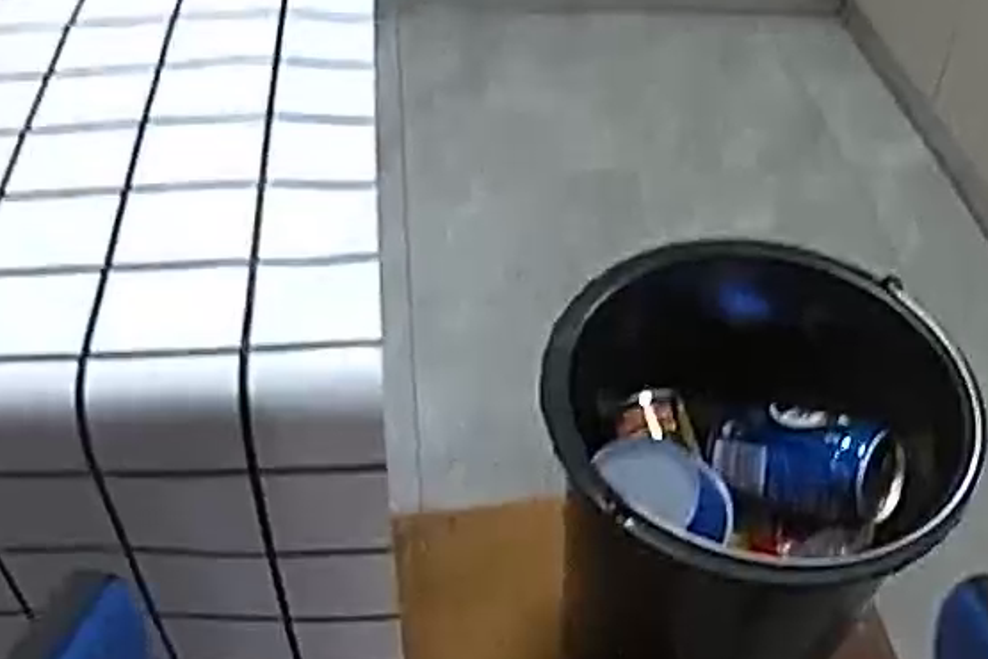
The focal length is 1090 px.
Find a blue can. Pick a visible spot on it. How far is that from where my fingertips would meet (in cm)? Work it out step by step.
Where the fingertips would meet: pixel (523, 568), depth ≈ 13.1 cm
Blue can: pixel (801, 458), depth ≈ 60.7 cm
Forward = object depth - fingertip depth = 60.7 - 13.1 = 47.6 cm
Right of the fingertips ≈ 16.0 cm
Down from the fingertips ≈ 6.5 cm
Straight-line distance = sqrt(forward^2 + right^2 + down^2) = sqrt(47.6^2 + 16.0^2 + 6.5^2) = 50.6 cm
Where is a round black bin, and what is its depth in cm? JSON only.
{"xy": [693, 634], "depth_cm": 54.9}
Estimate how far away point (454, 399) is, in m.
1.44
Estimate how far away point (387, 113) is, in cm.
190.4
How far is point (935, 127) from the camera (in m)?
1.86
